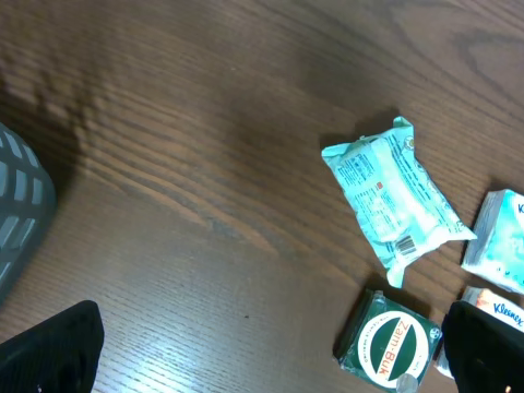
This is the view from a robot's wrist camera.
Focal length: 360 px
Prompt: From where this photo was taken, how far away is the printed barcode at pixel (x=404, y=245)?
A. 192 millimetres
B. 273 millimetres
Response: B

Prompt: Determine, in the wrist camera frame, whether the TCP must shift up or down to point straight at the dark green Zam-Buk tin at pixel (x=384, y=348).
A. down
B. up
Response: A

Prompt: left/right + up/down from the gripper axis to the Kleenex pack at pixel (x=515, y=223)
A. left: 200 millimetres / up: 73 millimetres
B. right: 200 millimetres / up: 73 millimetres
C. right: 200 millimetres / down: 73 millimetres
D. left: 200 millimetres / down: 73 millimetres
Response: C

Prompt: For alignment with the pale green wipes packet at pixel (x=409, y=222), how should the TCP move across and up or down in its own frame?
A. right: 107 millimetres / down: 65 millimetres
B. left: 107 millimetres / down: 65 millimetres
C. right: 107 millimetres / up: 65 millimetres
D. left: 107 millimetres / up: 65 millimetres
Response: A

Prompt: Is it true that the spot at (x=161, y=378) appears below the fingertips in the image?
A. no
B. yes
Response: B

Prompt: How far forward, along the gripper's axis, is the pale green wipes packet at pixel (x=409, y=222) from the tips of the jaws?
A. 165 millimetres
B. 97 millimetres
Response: A

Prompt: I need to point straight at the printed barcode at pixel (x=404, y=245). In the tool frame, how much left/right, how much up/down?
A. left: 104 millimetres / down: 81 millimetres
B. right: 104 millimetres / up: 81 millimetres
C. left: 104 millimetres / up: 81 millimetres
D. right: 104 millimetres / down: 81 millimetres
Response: D

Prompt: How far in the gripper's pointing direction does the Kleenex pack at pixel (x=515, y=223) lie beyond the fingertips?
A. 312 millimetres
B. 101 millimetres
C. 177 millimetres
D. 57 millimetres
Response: C

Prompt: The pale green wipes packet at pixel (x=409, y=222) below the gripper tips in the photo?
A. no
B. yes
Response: A

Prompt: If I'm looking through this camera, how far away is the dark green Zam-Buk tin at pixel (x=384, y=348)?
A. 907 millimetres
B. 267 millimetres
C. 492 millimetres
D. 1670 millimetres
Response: B

